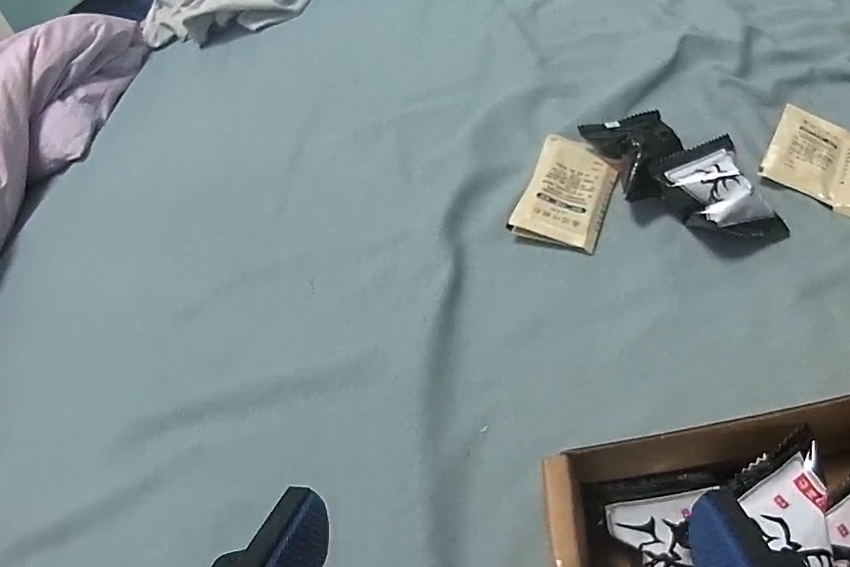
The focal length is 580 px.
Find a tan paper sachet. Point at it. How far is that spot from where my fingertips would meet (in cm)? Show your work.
Where the fingertips would meet: at (510, 491), depth ~ 13.1 cm
Tan paper sachet: at (565, 199), depth ~ 30.5 cm
Forward = object depth - fingertip depth = 30.5 - 13.1 = 17.4 cm
Right of the fingertips ~ 2.9 cm
Down from the fingertips ~ -11.2 cm
Distance = sqrt(forward**2 + right**2 + down**2) = sqrt(17.4**2 + 2.9**2 + (-11.2)**2) = 20.9 cm
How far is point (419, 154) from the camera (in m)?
0.357
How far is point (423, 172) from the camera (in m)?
0.346
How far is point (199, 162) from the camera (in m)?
0.419
